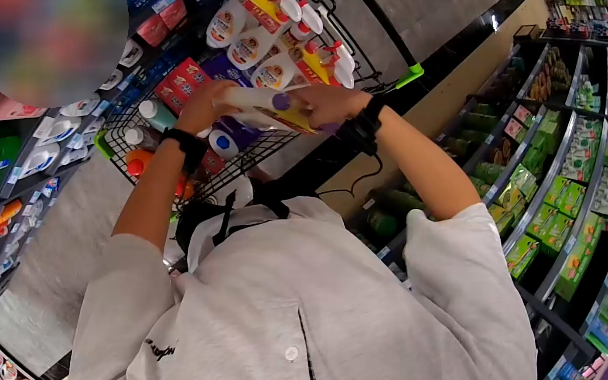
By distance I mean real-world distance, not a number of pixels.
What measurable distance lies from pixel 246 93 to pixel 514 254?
1.15 meters

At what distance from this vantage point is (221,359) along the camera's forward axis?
0.547 feet

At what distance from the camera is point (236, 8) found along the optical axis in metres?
0.56

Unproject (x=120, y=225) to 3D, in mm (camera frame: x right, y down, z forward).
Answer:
(-270, 53, 330)

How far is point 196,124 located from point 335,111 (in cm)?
24.2

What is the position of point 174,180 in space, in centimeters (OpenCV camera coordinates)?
(-20.8, -1.6, 39.9)

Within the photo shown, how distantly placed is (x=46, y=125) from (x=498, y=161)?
2.15 meters

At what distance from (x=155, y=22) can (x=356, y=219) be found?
152.2cm

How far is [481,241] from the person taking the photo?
0.843ft

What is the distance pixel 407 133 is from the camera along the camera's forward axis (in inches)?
13.96

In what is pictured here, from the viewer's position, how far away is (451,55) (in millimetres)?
1779

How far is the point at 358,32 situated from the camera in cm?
151.4

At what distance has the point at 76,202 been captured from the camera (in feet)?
3.98

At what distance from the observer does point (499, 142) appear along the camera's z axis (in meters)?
1.41

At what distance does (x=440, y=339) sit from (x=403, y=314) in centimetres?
4.5

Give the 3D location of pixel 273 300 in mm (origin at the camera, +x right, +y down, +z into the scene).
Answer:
(-25, 99, 224)

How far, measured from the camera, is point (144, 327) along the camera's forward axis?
0.680 ft
